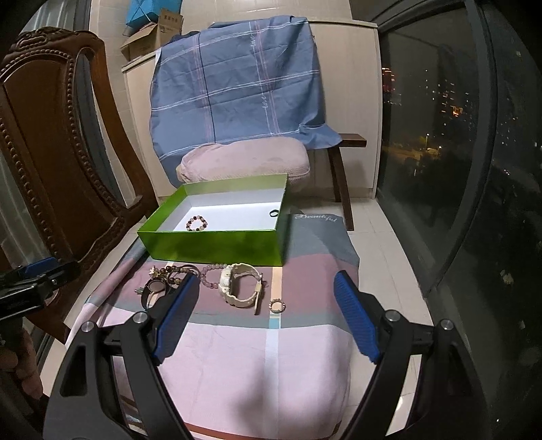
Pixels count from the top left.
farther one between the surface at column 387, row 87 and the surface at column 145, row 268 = The surface at column 387, row 87
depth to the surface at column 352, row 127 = 101.0cm
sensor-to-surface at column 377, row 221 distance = 105.5cm
